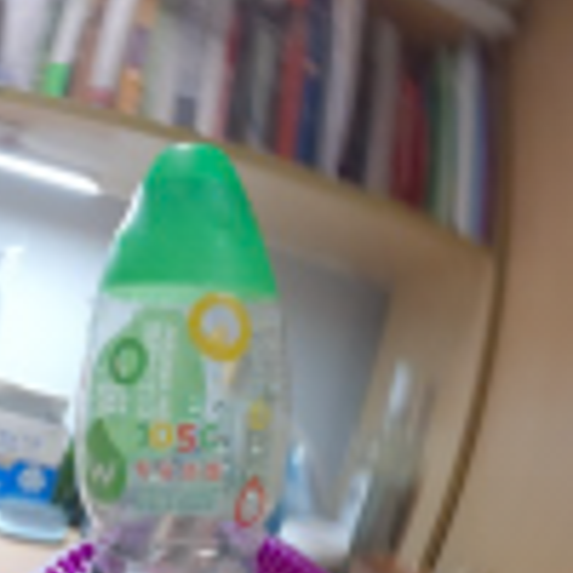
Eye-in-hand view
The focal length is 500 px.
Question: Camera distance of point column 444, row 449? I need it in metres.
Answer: 0.558 m

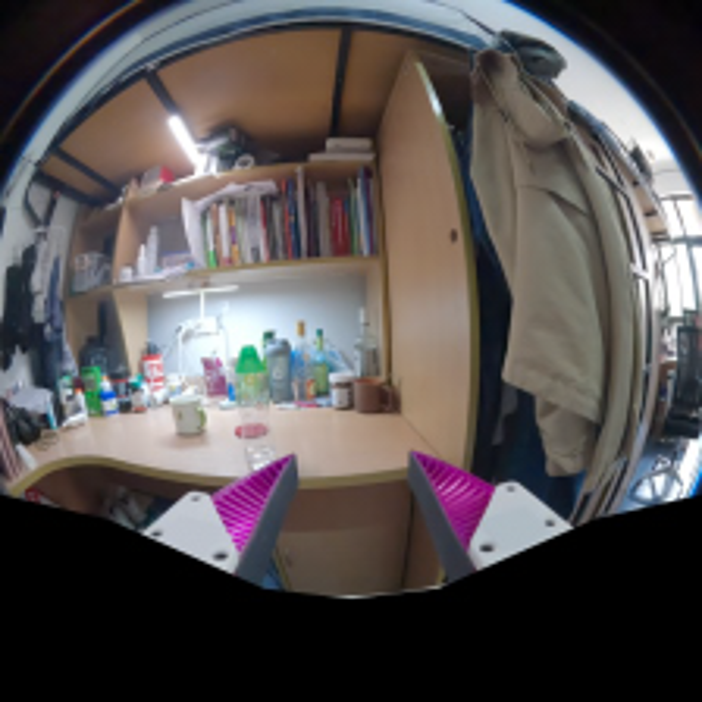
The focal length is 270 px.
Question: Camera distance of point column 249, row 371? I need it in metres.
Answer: 0.443 m

